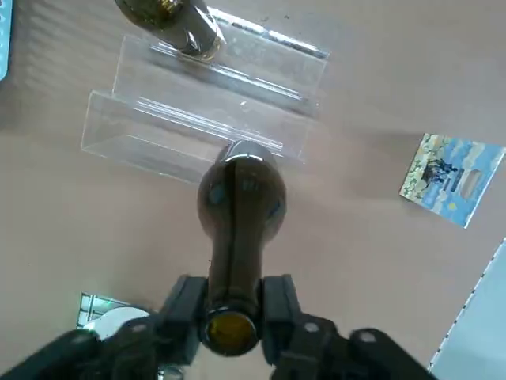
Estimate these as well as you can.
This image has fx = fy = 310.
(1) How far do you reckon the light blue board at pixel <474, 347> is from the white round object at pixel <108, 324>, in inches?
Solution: 32.1
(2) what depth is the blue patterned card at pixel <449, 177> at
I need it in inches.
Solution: 18.5
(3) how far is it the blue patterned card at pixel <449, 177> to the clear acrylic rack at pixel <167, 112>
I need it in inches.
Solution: 18.5
